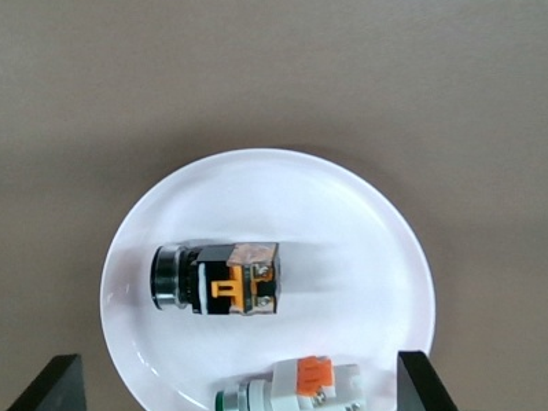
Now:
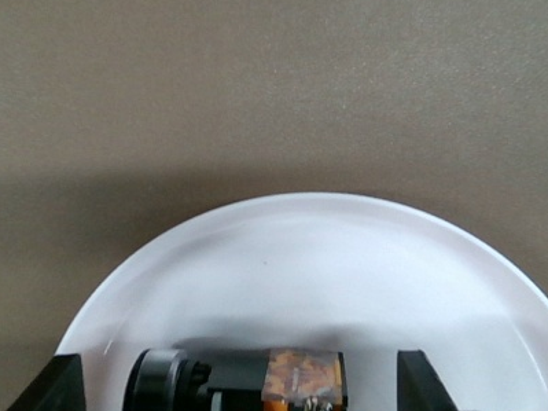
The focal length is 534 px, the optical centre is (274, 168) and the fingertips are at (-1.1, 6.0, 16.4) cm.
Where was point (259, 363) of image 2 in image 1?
[227, 248]
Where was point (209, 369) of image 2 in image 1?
[198, 253]
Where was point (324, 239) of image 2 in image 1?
[265, 176]
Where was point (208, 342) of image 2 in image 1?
[198, 241]
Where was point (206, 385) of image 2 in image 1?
[196, 260]
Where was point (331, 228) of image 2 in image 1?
[269, 170]
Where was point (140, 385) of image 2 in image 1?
[159, 265]
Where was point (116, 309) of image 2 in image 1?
[141, 225]
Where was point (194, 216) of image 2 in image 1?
[184, 165]
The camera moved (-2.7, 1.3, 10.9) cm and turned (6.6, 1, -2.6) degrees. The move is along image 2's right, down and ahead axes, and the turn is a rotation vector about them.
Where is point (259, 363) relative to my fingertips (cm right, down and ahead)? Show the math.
Same point in image 1: (227, 248)
Lens distortion: small
With the camera's turn undone = (227, 248) rotated by (-6.6, -1, 2.6) degrees = (211, 310)
Parallax in y = 310 - 363 = -53 px
Pixels from centre = 310 - 168 = 142 px
Depth = (focal length * move down - pixels from centre * move ahead) / parallax = (534 * 1.3 - 142 * 10.9) / (-53) = (694.2 - 1547.8) / (-53) = -853.6 / (-53) = 16.1 cm
Right of the camera = (x - centre x) * depth / focal length = (259 - 274) * 16.1 / 534 = -0.5 cm
Down from the camera = (y - centre y) * depth / focal length = (363 - 168) * 16.1 / 534 = 5.9 cm
Offset = (right, down, depth) - fingertips = (-0.5, 5.9, 16.1) - (-1.1, 6.0, 16.4) = (0.6, -0.1, -0.3) cm
If I closed now, would that point be between the fingertips? yes
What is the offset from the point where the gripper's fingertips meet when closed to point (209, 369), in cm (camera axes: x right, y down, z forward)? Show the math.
Same point in image 1: (198, 253)
Lens distortion: small
With the camera's turn undone = (198, 253) rotated by (-6.6, -1, 2.6) degrees = (181, 314)
Parallax in y = 314 - 369 = -55 px
Pixels from centre = 314 - 168 = 146 px
Depth = (focal length * move down - pixels from centre * move ahead) / parallax = (534 * 1.3 - 146 * 10.9) / (-55) = (694.2 - 1591.4) / (-55) = -897.2 / (-55) = 16.3 cm
Right of the camera = (x - centre x) * depth / focal length = (209 - 274) * 16.3 / 534 = -2.0 cm
Down from the camera = (y - centre y) * depth / focal length = (369 - 168) * 16.3 / 534 = 6.1 cm
Offset = (right, down, depth) - fingertips = (-2.0, 6.1, 16.3) - (-1.1, 6.0, 16.4) = (-0.9, 0.1, -0.1) cm
If I closed now, would that point be between the fingertips? yes
